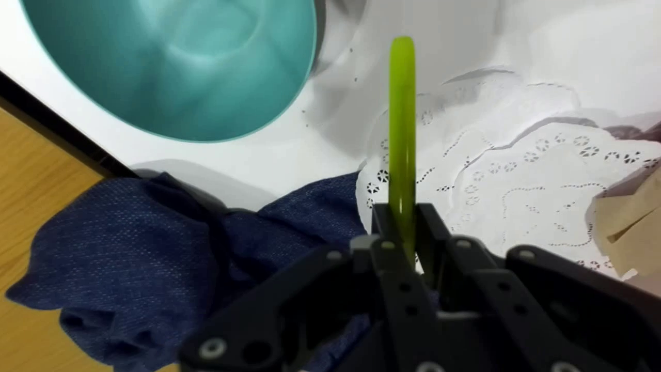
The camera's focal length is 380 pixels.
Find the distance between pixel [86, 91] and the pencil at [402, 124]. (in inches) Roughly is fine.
Approx. 9 in
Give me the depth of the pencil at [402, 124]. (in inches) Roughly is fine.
Approx. 6 in
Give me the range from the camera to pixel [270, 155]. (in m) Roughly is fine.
Approx. 0.38 m
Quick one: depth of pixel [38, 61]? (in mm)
Approx. 303 mm
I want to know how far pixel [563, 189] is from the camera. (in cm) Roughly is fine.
Approx. 42 cm
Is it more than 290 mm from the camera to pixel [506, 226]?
Yes
